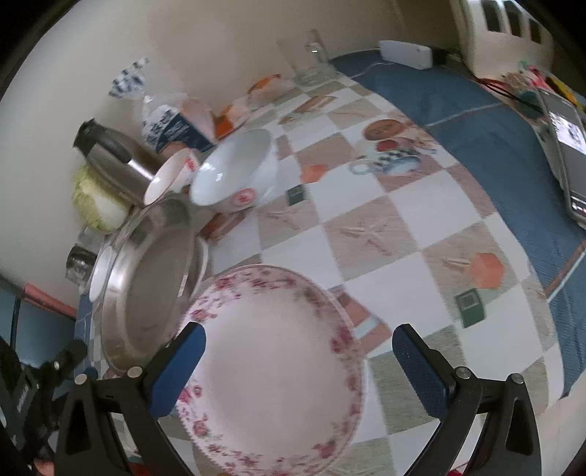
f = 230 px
**Question:** Could you tell me how far apart the steel plate at (150,282) and the floral-rimmed plate at (271,370) really are?
(A) 481 millimetres
(B) 203 millimetres
(C) 312 millimetres
(D) 740 millimetres
**Answer:** (B)

**Question:** Looking at this photo, what's the depth of the floral-rimmed plate at (271,370)?
(A) 74 millimetres
(B) 162 millimetres
**Answer:** (B)

**Question:** The round white bowl at (234,172) vs the point at (452,164), which is nearer the lens?
(A) the point at (452,164)
(B) the round white bowl at (234,172)
**Answer:** (A)

**Question:** Say the depth of the steel plate at (150,282).
(A) 251 millimetres
(B) 135 millimetres
**Answer:** (A)

**Question:** Is the point at (446,302) less than 300 millimetres from the camera?
(A) Yes
(B) No
**Answer:** (A)

**Question:** Identify the one closer to the camera: the point at (348,347) or the point at (240,403).
(A) the point at (240,403)
(B) the point at (348,347)
**Answer:** (B)

